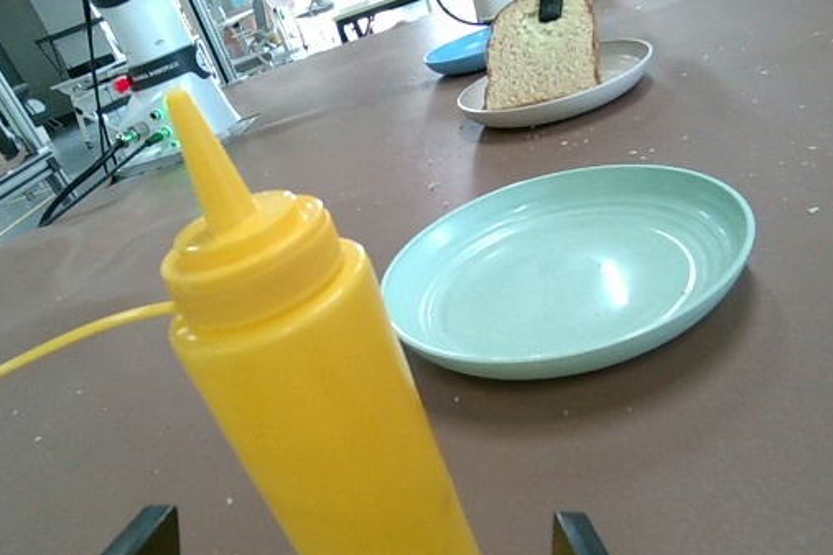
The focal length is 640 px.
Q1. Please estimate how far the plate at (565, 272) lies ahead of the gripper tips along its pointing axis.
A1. 8.0 inches

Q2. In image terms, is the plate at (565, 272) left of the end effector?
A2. no

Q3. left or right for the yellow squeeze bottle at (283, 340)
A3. left

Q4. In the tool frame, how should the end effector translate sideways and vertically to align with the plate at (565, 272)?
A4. right: 3.9 inches, then up: 1.9 inches

